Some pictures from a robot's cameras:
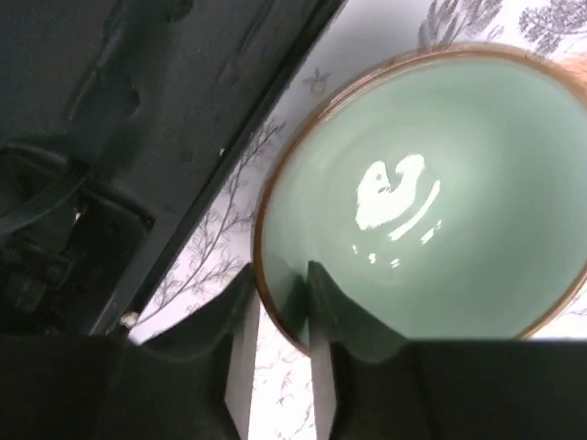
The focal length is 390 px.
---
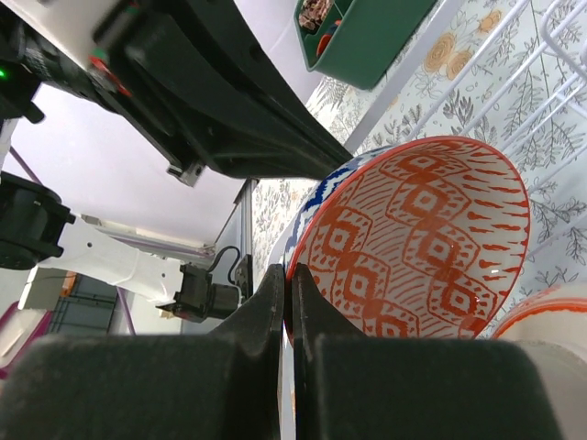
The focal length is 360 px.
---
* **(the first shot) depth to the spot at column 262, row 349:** 8.6 in
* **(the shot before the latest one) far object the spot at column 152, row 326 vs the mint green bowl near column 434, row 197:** the spot at column 152, row 326
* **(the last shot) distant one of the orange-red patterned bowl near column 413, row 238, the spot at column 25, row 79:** the spot at column 25, row 79
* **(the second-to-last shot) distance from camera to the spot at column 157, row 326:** 8.1 in
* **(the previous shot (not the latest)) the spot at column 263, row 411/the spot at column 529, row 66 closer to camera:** the spot at column 529, row 66
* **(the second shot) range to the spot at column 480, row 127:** 11.3 in
